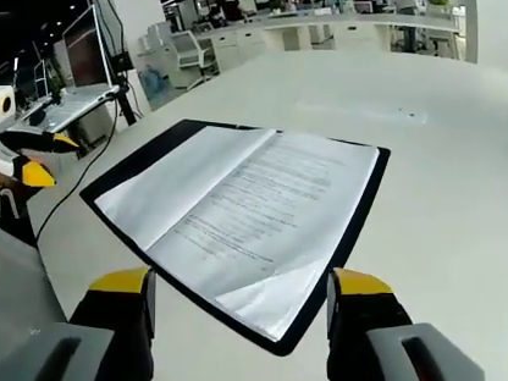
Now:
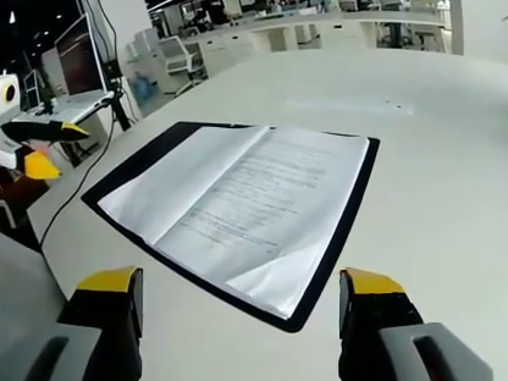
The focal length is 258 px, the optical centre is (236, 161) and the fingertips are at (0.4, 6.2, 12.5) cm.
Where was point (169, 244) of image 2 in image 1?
[161, 252]
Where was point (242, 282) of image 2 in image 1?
[233, 299]
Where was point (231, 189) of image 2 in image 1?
[230, 197]
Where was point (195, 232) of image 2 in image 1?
[189, 241]
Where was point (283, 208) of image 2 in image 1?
[283, 220]
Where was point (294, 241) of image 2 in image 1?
[291, 258]
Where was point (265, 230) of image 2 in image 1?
[262, 244]
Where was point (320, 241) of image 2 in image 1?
[319, 259]
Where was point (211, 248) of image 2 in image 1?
[204, 259]
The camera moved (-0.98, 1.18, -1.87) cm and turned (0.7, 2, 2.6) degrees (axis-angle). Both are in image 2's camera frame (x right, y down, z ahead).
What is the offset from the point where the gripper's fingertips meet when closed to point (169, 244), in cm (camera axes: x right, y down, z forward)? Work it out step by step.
Match in image 1: (161, 252)
Lens distortion: too large to triangulate
Estimated depth ≈ 29.3 cm
Right of the camera ≈ -8.1 cm
Down from the camera ≈ 10.0 cm
From the fingertips = (right, down, depth) - fingertips = (-8.1, 10.0, 29.3) - (0.4, 6.2, 12.5) = (-8.5, 3.8, 16.8) cm
Between the fingers? no
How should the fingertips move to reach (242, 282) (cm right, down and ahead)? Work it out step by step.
Match in image 1: (233, 299)
Lens distortion: too large to triangulate
Estimated depth ≈ 22.3 cm
Right of the camera ≈ 0.6 cm
Down from the camera ≈ 11.3 cm
From the fingertips = (right, down, depth) - fingertips = (0.6, 11.3, 22.3) - (0.4, 6.2, 12.5) = (0.2, 5.1, 9.8) cm
Between the fingers? no
